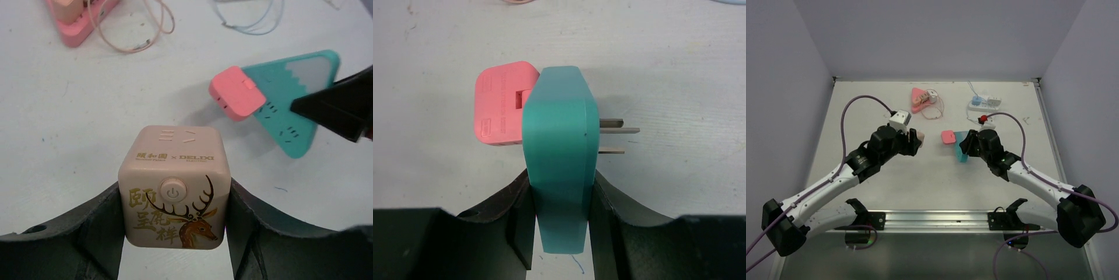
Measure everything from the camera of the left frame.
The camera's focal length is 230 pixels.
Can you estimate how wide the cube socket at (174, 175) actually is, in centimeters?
5.4 cm wide.
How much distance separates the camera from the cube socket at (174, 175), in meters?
Close to 0.107 m.
